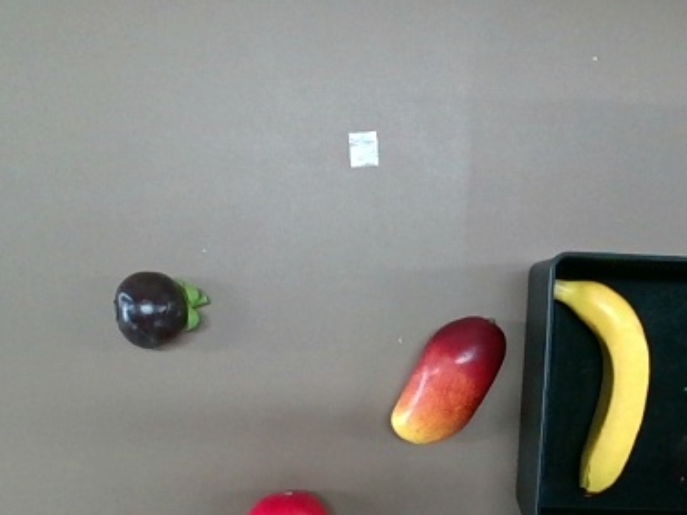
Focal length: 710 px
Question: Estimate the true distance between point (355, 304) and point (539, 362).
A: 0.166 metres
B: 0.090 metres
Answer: A

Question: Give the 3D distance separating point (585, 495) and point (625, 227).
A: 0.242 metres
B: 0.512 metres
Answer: A

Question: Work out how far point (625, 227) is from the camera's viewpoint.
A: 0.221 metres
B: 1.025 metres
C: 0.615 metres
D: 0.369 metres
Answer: C

